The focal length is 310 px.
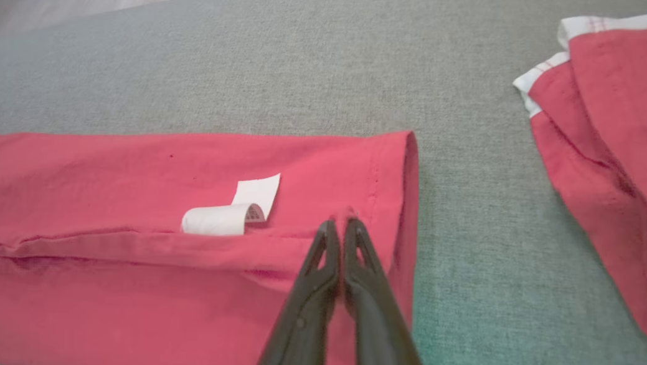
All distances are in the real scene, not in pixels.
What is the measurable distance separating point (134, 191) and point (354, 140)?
0.427ft

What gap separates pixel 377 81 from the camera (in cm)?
19.9

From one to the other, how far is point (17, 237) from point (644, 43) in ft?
1.143

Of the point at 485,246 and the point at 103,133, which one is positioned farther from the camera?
the point at 103,133

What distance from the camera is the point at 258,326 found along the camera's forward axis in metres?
0.135

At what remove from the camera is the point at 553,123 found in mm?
154

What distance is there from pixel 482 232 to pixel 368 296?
0.096 meters

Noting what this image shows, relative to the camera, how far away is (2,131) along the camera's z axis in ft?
0.890

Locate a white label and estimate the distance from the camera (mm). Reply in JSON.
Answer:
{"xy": [230, 214], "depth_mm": 137}

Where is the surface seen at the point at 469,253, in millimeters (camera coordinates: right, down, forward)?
(68, 33, 138)

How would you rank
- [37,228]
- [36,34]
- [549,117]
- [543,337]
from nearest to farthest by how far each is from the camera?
1. [543,337]
2. [549,117]
3. [37,228]
4. [36,34]

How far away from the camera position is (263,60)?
23.2 cm

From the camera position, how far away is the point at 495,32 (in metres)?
0.203

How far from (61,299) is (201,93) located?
15.2cm

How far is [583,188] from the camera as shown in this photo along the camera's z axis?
4.83 inches

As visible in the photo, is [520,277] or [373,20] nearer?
[520,277]

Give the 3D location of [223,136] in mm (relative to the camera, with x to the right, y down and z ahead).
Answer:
(-59, -27, 187)

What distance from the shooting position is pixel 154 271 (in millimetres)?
160
